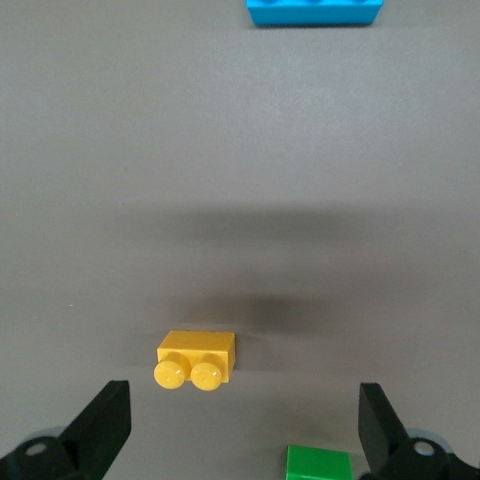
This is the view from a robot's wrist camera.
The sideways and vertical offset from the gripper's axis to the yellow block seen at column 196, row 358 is 5.4 cm to the left and 5.1 cm down.
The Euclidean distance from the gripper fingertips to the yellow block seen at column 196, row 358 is 18.1 cm.
